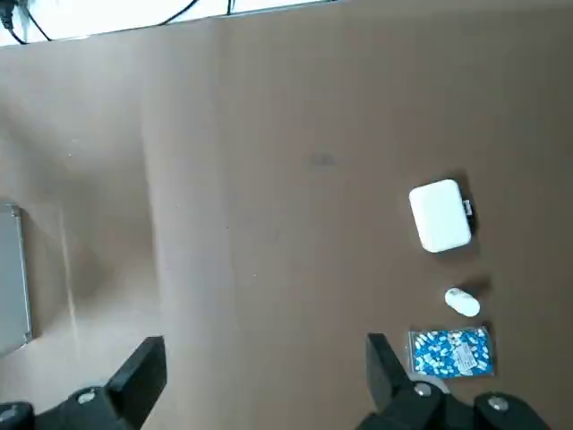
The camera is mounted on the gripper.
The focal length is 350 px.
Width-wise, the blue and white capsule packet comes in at 79 millimetres.
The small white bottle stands 59 millimetres high.
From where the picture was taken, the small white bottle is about 537 millimetres away.
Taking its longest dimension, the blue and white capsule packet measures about 136 millimetres.
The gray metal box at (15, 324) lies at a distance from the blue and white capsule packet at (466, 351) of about 758 millimetres.
